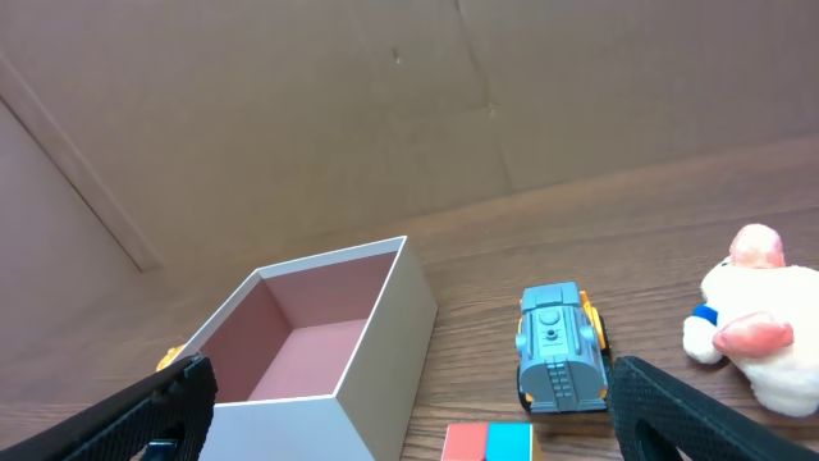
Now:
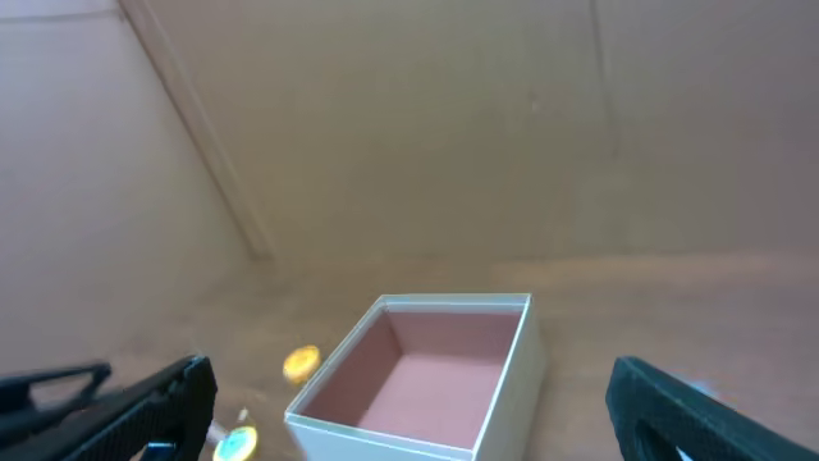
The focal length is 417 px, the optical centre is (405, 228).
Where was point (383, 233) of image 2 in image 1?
[271, 215]
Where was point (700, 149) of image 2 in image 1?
[557, 74]
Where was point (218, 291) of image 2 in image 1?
[92, 312]
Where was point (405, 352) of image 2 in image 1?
[294, 327]
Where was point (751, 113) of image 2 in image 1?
[594, 32]
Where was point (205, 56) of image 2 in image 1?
[27, 37]
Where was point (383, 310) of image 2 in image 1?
[258, 277]
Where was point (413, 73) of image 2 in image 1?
[270, 31]
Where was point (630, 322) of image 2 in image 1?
[514, 250]
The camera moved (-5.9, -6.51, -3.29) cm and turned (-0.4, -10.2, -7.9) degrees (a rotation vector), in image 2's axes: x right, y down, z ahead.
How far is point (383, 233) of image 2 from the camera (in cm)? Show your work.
Same point in image 1: (271, 215)
Lens distortion: small
Corrected for the turn = (271, 215) rotated by (0.4, 10.2, 7.9) degrees = (352, 200)
Parallax in y = 200 − 233 = -33 px
Pixels from centre = 200 − 228 = -28 px
Depth = (focal length × move down − pixels from centre × move ahead) ÷ parallax = (417 × (-6.51) − (-28) × (-3.29)) ÷ (-33) = (-2714.67 − 92.12) ÷ (-33) = -2806.79 ÷ (-33) = 85.1 cm
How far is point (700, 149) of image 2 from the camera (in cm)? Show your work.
Same point in image 1: (557, 74)
Lens distortion: small
Corrected for the turn = (557, 74) rotated by (0.4, 10.2, 7.9) degrees = (671, 86)
Parallax in y = 86 − 149 = -63 px
Pixels from centre = 86 − 228 = -142 px
Depth = (focal length × move down − pixels from centre × move ahead) ÷ parallax = (417 × (-6.51) − (-142) × (-3.29)) ÷ (-63) = (-2714.67 − 467.18) ÷ (-63) = -3181.85 ÷ (-63) = 50.5 cm
